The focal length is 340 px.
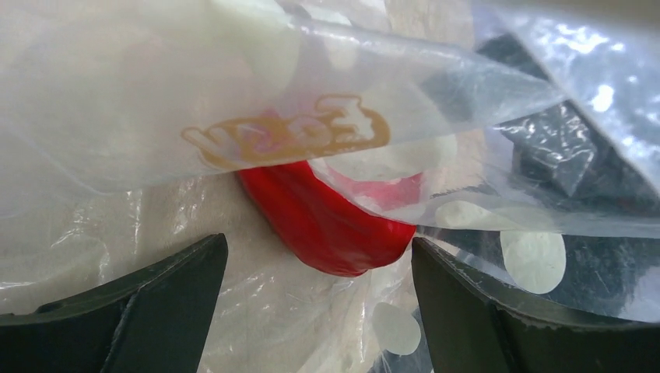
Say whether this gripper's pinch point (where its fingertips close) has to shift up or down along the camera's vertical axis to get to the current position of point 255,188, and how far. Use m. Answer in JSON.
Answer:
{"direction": "up", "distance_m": 0.024}

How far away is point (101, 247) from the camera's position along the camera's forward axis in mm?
116

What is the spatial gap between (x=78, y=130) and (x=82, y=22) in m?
0.03

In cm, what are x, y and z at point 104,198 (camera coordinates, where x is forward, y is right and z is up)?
(11.7, -8.1, -0.4)

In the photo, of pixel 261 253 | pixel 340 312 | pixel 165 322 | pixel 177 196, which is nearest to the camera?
pixel 165 322

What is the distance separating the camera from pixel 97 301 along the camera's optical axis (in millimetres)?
76

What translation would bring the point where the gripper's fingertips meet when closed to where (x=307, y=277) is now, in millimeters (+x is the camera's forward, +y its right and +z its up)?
(55, -9, -29)

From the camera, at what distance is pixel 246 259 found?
6.55 inches

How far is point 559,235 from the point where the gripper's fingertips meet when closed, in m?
0.13

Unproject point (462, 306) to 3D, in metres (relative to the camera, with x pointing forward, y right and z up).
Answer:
(0.090, 0.035, -0.032)

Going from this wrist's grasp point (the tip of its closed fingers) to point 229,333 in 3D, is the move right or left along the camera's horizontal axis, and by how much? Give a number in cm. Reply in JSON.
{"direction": "left", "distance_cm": 4.2}

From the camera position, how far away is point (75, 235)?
0.363 feet

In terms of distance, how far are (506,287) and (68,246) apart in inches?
5.32

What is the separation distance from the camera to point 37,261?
0.337 feet

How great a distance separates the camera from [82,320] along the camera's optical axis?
6.3 centimetres

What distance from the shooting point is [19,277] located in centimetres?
10.0

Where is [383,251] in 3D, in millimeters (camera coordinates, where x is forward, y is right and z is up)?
(139, 20, -26)

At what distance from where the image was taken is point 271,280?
0.588ft

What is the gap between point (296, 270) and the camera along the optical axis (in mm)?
195

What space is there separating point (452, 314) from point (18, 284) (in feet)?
0.42

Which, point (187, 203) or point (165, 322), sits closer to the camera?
point (165, 322)

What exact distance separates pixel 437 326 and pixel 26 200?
0.14 meters

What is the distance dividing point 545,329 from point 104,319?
0.277ft

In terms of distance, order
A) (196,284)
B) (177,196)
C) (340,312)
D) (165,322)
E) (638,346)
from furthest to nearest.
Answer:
(340,312), (177,196), (196,284), (165,322), (638,346)

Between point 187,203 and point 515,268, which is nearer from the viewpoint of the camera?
point 187,203

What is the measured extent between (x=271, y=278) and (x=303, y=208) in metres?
0.06

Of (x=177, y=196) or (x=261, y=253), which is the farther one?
(x=261, y=253)
